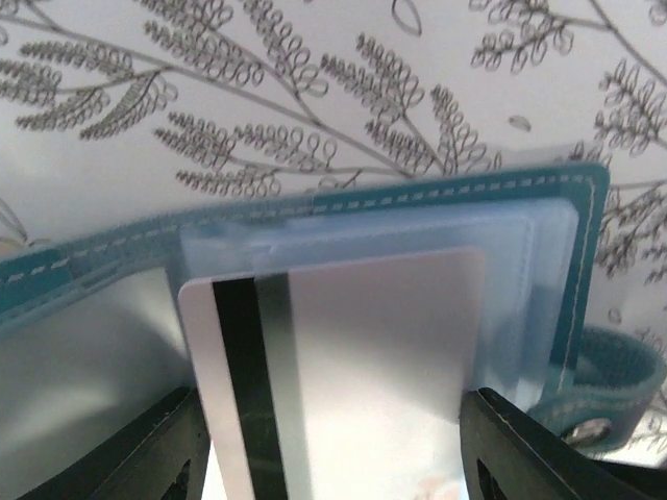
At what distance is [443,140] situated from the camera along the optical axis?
0.083m

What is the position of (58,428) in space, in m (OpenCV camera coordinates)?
(-0.057, 0.037, 0.093)

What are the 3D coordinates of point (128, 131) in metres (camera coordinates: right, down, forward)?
(-0.034, -0.020, 0.074)

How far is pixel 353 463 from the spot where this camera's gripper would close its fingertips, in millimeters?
14

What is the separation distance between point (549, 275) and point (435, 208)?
1.09 inches

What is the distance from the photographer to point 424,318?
8.6cm

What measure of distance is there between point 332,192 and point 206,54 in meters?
0.031

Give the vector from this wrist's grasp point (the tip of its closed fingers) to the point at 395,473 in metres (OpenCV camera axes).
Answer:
(0.013, 0.017, 0.008)

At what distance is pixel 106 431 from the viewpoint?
0.096m

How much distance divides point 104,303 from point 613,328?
116mm

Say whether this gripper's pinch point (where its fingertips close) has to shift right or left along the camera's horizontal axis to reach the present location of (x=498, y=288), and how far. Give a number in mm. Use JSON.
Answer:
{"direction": "right", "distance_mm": 31}

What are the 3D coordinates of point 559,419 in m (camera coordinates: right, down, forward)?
(0.043, 0.032, 0.086)

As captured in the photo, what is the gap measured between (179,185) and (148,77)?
0.72 inches

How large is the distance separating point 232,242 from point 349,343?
2.9 cm

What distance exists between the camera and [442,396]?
0.095 m

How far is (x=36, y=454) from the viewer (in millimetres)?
94

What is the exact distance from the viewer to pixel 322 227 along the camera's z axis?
3.16 inches

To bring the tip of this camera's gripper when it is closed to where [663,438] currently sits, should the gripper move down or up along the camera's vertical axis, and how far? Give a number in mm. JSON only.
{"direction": "down", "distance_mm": 22}

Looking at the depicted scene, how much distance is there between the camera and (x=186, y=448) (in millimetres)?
86

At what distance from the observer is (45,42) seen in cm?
6.6

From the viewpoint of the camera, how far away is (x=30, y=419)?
90 millimetres

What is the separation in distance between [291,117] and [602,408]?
80 mm
